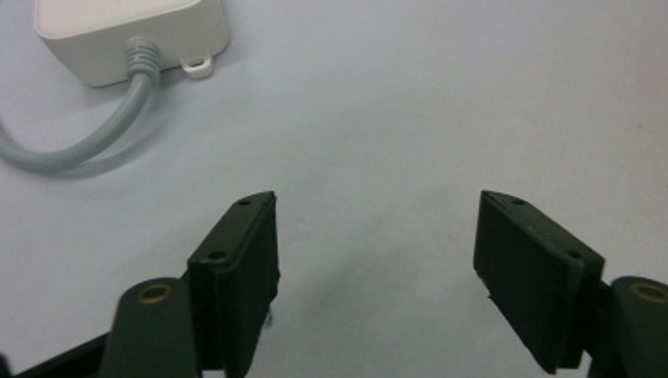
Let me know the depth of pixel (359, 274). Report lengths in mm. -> 133mm
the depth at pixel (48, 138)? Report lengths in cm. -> 16.6cm
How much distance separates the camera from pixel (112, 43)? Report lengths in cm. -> 15.7cm
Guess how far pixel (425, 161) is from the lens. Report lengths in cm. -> 15.0cm
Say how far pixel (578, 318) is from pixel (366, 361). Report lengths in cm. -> 7.1cm
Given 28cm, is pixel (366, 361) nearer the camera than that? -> Yes
